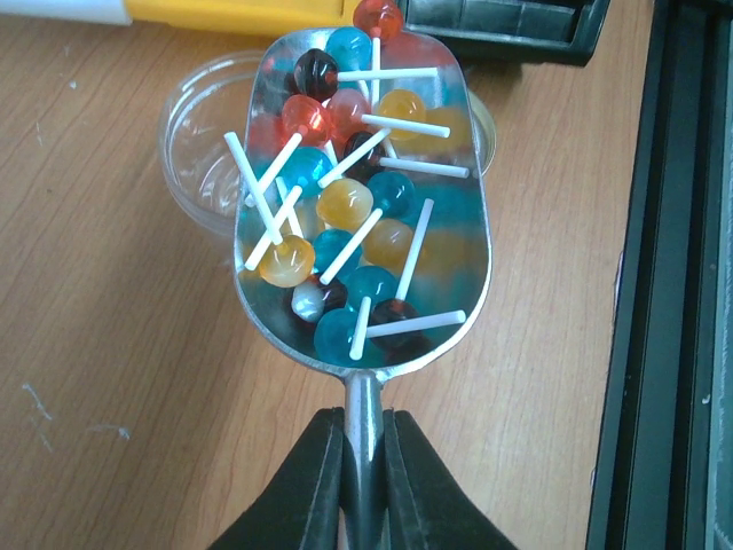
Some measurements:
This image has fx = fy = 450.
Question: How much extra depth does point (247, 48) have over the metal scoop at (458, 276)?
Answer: 16.1 cm.

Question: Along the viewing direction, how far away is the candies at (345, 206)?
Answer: 11.5 cm.

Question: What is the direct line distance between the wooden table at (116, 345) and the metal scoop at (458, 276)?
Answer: 17.4 cm.

